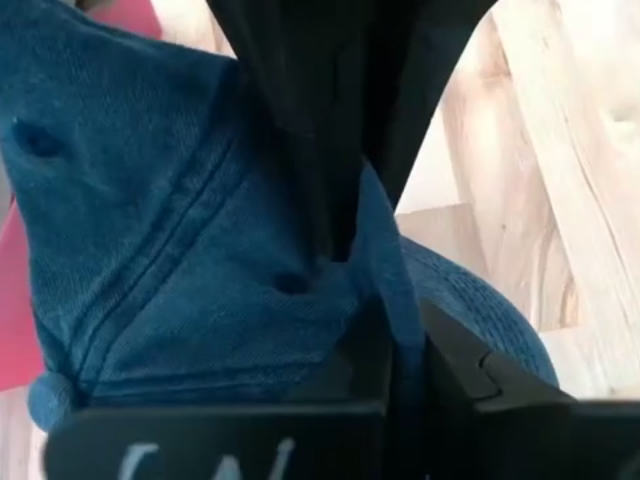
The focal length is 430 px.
Q1. So how far away from us is the crown @ (364, 267) in this picture? Answer in a sentence.
A1. The z-distance from the camera to the crown @ (364, 267) is 10.3 centimetres.

Q2. Please report the distance between the lens and the spot at pixel (331, 95). Answer in a sentence.
A2. The spot at pixel (331, 95) sits 8.5 centimetres from the camera.

Q3. what depth is the spot at pixel (32, 142) at
Answer in a sentence.
A3. The depth of the spot at pixel (32, 142) is 11.2 centimetres.

Q4. Checking: how far is the spot at pixel (331, 95) from the crown @ (364, 267)? Answer in a sentence.
A4. The vector from the spot at pixel (331, 95) to the crown @ (364, 267) has a length of 4.0 centimetres.

Q5. Give the 3D distance separating the spot at pixel (352, 115) and the spot at pixel (218, 195). Answer in a sentence.
A5. Going straight from the spot at pixel (352, 115) to the spot at pixel (218, 195) covers 4.2 centimetres.

